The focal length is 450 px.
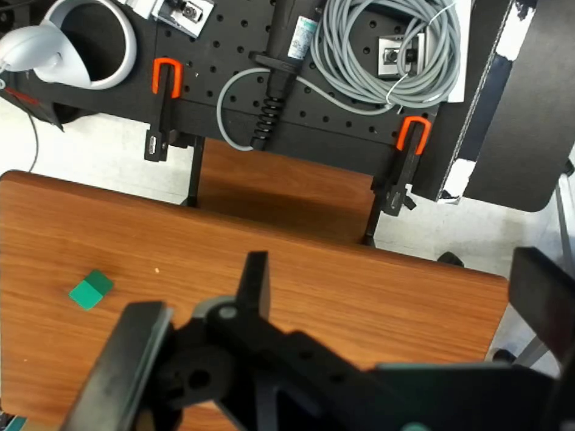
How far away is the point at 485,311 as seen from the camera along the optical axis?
50.3 cm

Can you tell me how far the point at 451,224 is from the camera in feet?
4.09

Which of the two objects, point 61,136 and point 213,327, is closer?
point 213,327

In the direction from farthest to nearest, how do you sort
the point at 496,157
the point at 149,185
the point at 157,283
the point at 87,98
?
1. the point at 149,185
2. the point at 157,283
3. the point at 87,98
4. the point at 496,157

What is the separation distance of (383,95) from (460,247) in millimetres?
962

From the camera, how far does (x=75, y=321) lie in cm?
57.2

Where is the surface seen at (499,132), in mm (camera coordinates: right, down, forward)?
(224, -88, 460)

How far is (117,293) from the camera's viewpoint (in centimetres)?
55.1

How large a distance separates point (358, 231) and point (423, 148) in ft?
2.50

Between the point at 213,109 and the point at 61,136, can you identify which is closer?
the point at 213,109

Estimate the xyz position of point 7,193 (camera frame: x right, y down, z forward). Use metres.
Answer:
(-0.311, -0.024, 0.521)

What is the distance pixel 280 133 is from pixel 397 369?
40.6 cm

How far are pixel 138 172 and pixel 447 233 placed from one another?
35.50 inches

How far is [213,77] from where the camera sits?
1.545 ft

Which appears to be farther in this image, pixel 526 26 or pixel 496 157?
pixel 496 157

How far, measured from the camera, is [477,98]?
44.3 centimetres

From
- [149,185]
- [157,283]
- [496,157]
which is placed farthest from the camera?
[149,185]

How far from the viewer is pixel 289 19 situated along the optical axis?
0.42 metres

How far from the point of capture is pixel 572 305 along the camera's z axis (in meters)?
0.12

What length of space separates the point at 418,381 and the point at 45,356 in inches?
24.62

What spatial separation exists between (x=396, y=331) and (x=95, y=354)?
0.38m

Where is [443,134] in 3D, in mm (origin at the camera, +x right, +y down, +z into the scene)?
(165, -86, 462)

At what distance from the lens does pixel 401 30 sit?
1.390 ft
